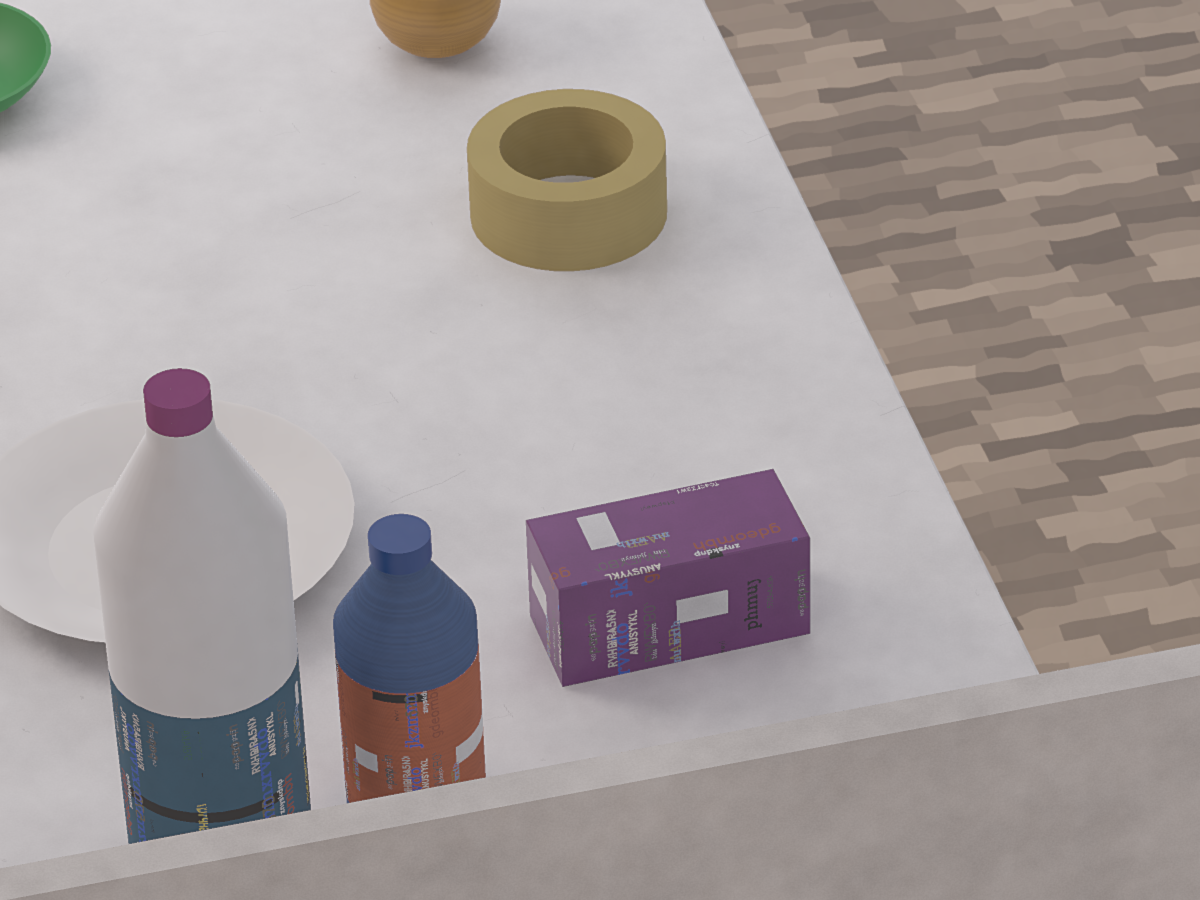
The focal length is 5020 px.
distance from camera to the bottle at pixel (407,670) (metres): 2.4
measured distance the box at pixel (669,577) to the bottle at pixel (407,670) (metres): 0.2
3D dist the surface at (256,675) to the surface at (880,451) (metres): 0.5
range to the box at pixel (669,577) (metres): 2.5
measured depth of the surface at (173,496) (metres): 2.2
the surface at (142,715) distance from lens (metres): 2.3
